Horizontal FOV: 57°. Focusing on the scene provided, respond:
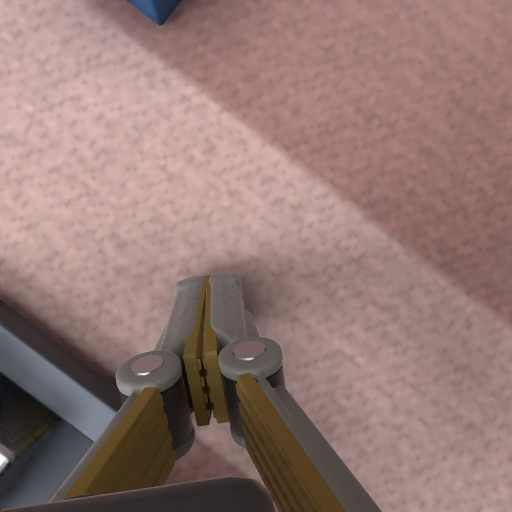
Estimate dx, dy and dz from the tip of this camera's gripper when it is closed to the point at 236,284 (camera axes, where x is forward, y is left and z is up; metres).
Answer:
(0.000, -0.009, 0.013)

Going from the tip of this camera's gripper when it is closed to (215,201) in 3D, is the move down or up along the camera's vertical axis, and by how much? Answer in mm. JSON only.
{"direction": "up", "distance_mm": 46}

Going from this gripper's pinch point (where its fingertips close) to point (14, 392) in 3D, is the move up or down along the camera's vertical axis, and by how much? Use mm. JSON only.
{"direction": "down", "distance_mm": 30}

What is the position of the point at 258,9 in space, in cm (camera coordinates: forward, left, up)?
(19.2, -0.1, 10.2)

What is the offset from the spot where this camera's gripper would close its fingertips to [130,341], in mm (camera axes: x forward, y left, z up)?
(20, 35, -11)

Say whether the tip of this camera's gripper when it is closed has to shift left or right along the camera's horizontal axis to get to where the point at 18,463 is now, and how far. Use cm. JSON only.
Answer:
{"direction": "left", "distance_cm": 6.7}

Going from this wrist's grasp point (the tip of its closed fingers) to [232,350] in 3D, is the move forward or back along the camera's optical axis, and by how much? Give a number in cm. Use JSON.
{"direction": "back", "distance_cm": 4.7}

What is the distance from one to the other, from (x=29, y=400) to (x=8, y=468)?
3.5 cm

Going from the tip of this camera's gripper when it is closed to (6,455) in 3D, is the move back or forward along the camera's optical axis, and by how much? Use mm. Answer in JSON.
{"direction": "back", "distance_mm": 20}

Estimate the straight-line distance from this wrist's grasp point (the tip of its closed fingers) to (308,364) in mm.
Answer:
48

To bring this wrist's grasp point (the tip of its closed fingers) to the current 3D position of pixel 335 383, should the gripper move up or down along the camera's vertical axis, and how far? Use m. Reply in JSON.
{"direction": "down", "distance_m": 0.029}

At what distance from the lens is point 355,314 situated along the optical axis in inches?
7.57

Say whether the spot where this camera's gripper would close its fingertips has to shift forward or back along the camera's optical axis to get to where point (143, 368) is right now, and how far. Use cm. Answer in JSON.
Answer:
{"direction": "back", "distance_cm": 5.0}

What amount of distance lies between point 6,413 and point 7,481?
2.6 centimetres

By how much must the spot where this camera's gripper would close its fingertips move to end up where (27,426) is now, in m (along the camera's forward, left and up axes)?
(-0.002, 0.066, -0.038)

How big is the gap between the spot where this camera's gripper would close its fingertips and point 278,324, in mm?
34

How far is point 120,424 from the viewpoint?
10.2 centimetres

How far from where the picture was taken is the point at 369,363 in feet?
0.63

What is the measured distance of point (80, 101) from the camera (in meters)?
0.19

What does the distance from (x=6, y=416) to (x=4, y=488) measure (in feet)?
0.11
